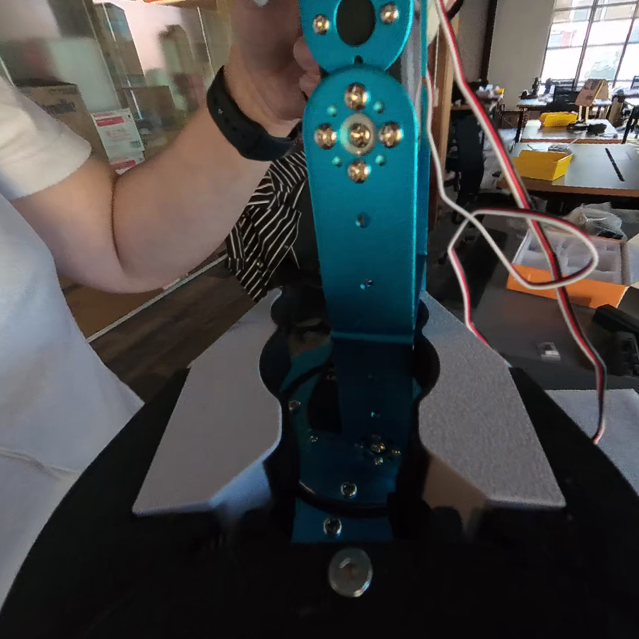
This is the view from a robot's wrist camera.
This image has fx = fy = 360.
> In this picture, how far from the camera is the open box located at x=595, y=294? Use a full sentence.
From where the picture was taken, the open box located at x=595, y=294 is about 907 mm away.
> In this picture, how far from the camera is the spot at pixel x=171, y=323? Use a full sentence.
From where the picture was taken, the spot at pixel x=171, y=323 is about 2431 mm away.
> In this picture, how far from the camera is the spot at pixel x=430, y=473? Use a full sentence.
From where the picture was taken, the spot at pixel x=430, y=473 is about 68 mm away.
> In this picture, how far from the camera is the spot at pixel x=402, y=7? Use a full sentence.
From where the picture was taken, the spot at pixel x=402, y=7 is about 69 mm away.
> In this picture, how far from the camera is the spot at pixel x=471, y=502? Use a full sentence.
From where the picture was taken, the spot at pixel x=471, y=502 is about 62 mm away.
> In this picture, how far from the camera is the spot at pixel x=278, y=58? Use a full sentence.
From where the picture was taken, the spot at pixel x=278, y=58 is about 198 mm away.
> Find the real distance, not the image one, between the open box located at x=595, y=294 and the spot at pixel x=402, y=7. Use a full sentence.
Measured point to point, the open box located at x=595, y=294 and the spot at pixel x=402, y=7 are 1116 mm apart.
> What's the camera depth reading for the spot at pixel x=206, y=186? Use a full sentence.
From the lens, the spot at pixel x=206, y=186 is about 293 mm away.
